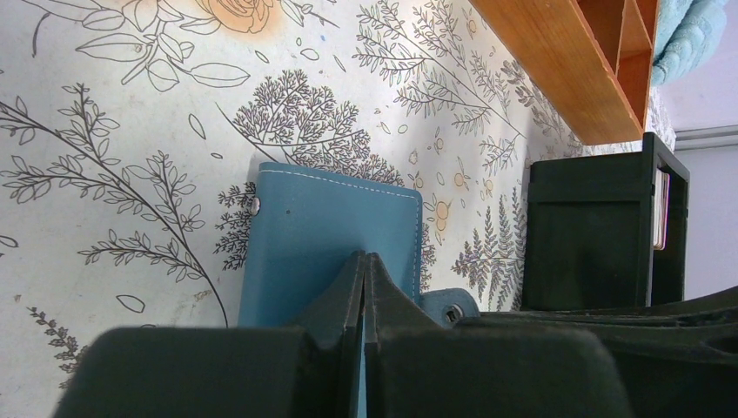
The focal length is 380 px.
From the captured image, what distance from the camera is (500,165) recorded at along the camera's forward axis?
25.4 centimetres

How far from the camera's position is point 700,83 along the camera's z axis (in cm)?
54.5

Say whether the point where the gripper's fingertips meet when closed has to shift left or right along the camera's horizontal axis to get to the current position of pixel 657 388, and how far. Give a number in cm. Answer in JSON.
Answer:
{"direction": "right", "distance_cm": 8.4}

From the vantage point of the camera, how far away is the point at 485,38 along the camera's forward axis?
24.0cm

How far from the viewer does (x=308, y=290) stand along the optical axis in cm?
13.7

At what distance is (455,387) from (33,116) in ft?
0.404

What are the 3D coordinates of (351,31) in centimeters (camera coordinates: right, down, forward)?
(-0.9, -8.1, 16.7)

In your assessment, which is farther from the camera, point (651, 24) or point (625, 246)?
point (651, 24)

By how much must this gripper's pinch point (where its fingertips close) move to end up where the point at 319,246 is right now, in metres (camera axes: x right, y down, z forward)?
(-0.017, -0.006, -0.011)

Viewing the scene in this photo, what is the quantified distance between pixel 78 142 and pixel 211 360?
0.104m

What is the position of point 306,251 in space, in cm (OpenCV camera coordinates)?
(-2.3, 1.4, 13.6)

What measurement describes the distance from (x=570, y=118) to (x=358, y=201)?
258 millimetres

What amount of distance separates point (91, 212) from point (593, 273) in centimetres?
26.8

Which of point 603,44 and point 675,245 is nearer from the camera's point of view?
point 603,44

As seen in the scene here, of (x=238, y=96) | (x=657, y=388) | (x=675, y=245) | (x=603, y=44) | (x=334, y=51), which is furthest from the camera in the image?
(x=675, y=245)

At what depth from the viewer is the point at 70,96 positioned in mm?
102

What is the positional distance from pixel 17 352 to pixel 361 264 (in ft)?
0.312

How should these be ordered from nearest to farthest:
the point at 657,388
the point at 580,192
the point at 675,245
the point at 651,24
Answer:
the point at 657,388, the point at 580,192, the point at 675,245, the point at 651,24

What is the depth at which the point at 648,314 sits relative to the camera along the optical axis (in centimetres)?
12.8

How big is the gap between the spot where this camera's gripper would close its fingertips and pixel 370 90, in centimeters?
8.0

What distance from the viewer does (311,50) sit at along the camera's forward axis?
0.153 meters

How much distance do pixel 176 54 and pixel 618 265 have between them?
0.854 feet

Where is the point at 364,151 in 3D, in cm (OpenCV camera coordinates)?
(-0.3, -2.8, 17.3)

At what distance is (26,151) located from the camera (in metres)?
0.096

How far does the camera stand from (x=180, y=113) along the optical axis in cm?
12.1

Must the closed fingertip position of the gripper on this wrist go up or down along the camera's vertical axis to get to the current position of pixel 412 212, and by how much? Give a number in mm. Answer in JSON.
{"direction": "up", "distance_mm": 19}

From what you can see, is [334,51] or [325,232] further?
[334,51]
